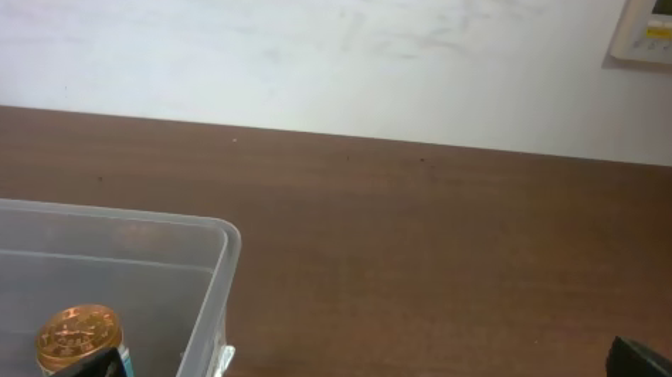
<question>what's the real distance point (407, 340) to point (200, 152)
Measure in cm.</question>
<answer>approx 34.4 cm</answer>
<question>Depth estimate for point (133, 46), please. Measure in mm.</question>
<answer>Somewhere near 575 mm.</answer>
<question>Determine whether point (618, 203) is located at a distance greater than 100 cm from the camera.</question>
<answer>no</answer>
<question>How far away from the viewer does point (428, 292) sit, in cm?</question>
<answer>Roughly 37.3 cm from the viewpoint.</answer>
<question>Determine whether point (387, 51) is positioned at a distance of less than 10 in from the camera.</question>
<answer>no</answer>
